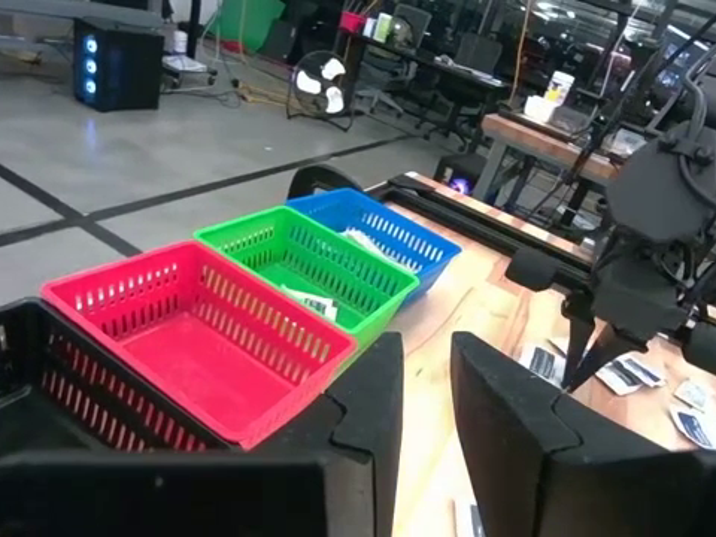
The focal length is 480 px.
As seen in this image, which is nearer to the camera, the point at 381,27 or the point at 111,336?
the point at 111,336

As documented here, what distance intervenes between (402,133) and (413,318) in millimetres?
4676

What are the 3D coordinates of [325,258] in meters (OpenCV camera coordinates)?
(-0.029, -0.009, 0.446)

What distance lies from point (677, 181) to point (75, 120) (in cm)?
335.9

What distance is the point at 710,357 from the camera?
35.8 cm

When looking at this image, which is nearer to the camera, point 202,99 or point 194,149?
point 194,149

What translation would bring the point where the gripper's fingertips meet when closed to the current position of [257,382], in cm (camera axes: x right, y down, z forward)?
(-8.5, 5.8, 22.6)

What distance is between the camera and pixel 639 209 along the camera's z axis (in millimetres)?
304

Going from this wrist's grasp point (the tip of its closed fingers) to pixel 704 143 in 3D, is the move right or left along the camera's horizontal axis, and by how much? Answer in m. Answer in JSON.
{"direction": "right", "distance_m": 0.203}

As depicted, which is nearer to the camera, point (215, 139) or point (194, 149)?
point (194, 149)

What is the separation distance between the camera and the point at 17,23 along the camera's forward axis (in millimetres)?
3066

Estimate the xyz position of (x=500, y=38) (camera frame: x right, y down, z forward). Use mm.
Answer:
(1310, -2116, 4366)

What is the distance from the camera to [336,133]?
13.916ft

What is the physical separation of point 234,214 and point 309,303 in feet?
7.099

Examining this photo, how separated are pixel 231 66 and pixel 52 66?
2.001m

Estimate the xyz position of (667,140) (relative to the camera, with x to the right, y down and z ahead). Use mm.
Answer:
(195, -80, 292)

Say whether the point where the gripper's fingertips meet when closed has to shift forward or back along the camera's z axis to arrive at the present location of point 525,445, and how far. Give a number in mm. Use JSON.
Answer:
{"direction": "back", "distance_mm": 45}

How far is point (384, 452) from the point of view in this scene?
63mm

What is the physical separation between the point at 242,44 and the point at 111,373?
603.9cm

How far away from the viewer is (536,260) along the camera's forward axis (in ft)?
1.368

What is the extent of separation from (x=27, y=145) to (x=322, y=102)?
2501 millimetres

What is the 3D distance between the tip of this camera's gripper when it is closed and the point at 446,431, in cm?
26.0

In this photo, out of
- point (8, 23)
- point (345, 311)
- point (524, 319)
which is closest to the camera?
point (345, 311)

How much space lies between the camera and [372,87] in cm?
517.0

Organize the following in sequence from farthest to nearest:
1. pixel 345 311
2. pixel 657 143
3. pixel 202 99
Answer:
pixel 202 99
pixel 345 311
pixel 657 143

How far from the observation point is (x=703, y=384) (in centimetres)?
50.6

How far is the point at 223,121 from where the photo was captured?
368.0 cm
